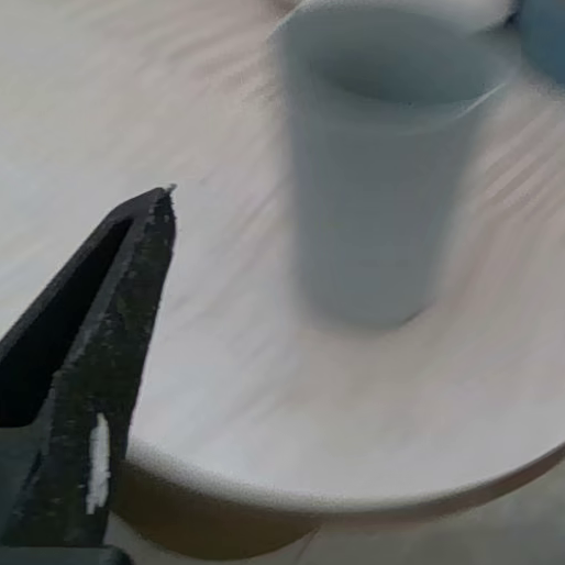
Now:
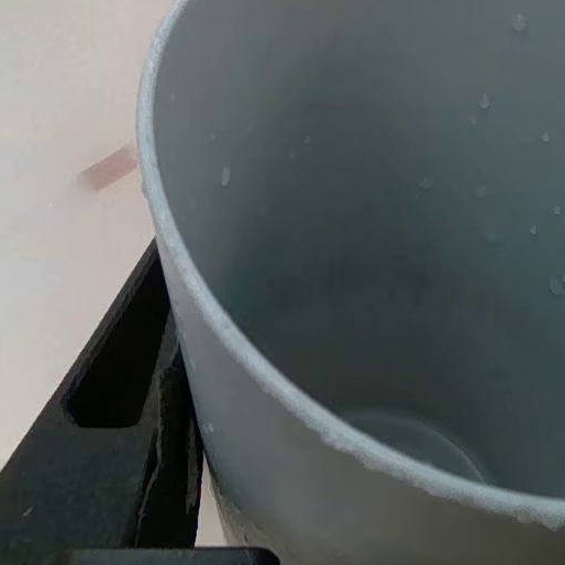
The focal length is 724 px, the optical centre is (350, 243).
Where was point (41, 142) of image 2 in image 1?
out of view
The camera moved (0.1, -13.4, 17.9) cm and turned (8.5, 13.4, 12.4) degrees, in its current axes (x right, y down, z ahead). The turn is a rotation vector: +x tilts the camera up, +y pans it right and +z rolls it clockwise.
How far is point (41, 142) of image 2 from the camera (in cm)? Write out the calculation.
In image 1: out of view, so can't triangulate
Depth by eye ≈ 20.4 cm
